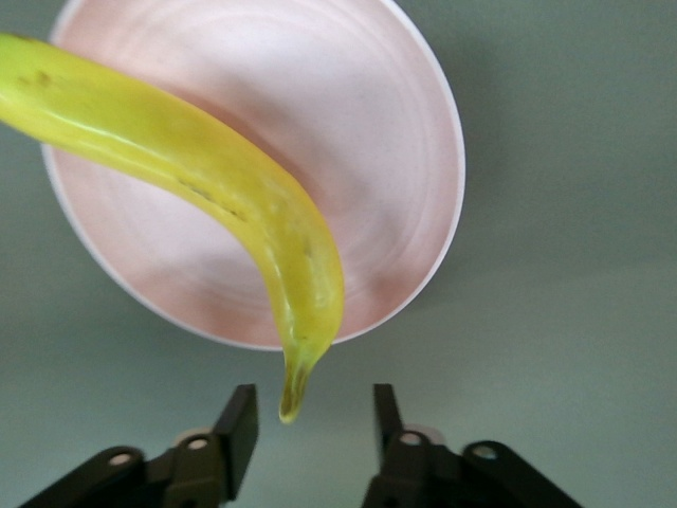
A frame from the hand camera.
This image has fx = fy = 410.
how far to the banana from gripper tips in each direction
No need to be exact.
9 cm to the left / 12 cm up / 0 cm forward
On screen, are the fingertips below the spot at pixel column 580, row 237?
yes
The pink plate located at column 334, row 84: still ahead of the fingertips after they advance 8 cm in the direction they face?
no
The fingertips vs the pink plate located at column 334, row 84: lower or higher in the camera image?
lower
